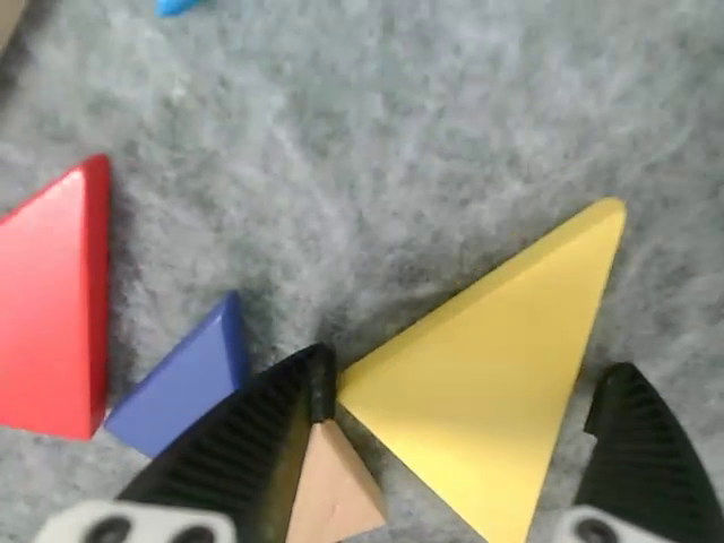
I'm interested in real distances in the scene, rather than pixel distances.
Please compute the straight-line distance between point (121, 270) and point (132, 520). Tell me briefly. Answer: That's roughly 5 cm.
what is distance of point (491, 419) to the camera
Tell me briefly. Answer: Somewhere near 11 cm.
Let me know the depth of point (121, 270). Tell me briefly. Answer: 11 cm.
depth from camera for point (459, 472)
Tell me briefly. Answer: I'd say 12 cm.
